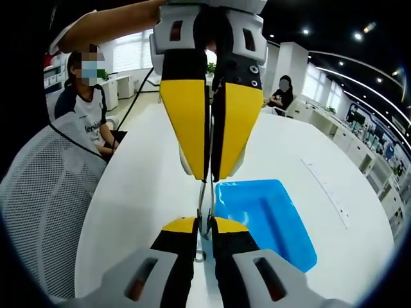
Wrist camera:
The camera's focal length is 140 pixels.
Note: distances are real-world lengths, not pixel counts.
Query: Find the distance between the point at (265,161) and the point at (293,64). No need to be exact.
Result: About 4363 mm.
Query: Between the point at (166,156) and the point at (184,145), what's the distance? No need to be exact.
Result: About 270 mm.
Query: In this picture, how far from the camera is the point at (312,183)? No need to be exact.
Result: About 294 mm.
